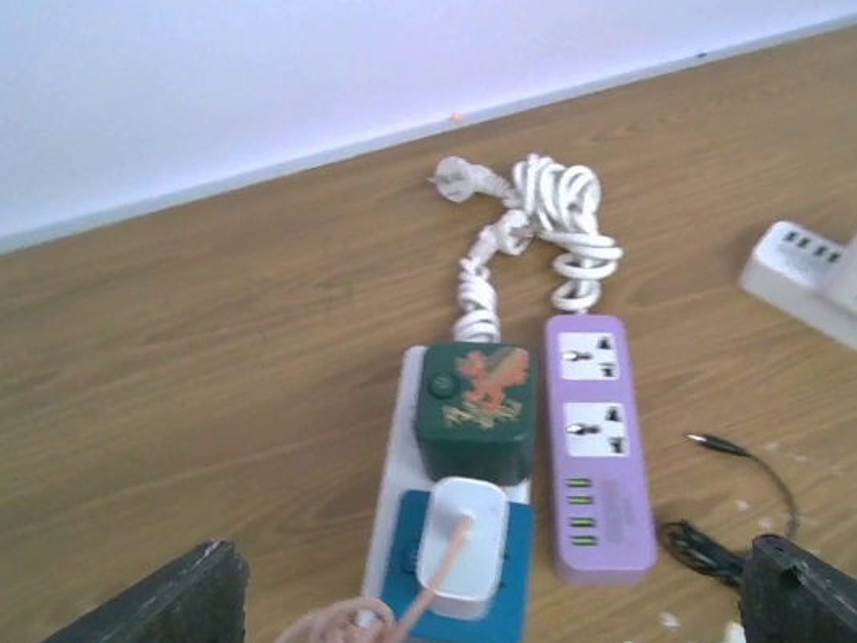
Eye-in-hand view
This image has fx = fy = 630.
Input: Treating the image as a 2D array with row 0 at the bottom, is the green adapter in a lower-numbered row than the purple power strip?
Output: no
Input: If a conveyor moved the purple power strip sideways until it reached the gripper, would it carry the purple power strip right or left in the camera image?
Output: left
